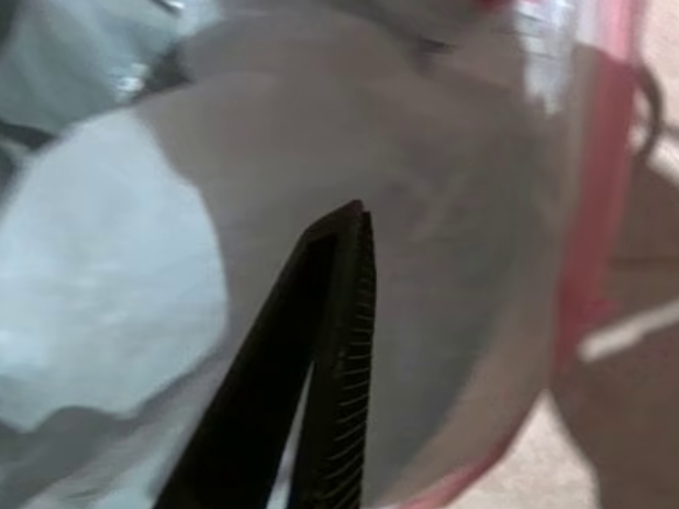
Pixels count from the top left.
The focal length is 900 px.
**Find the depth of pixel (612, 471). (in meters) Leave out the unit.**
0.526

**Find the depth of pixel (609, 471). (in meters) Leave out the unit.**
0.526

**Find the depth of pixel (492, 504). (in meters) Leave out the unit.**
0.542

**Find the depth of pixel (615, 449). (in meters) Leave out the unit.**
0.520

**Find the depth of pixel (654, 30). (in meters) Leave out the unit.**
0.434

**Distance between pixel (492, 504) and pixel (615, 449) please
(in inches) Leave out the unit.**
3.3

